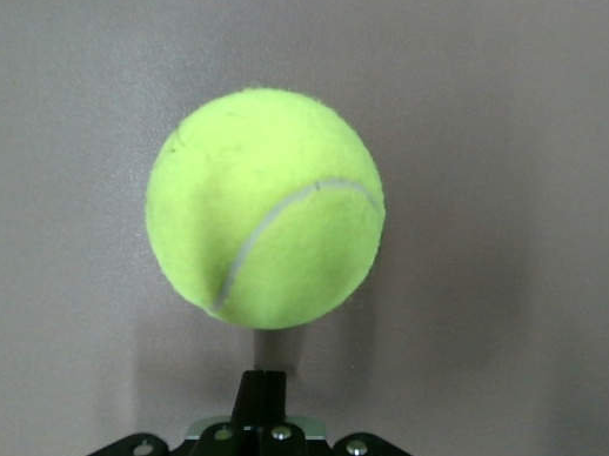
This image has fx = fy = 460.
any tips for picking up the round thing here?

grip around the middle, squeeze gently

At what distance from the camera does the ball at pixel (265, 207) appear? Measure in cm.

10.4

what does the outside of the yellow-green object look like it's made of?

fuzzy felt

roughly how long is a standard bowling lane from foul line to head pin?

about 18 m (60 ft)

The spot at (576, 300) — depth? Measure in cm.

14.4

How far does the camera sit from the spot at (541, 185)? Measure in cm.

13.9

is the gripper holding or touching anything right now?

No, the gripper doesn't appear to be holding anything.

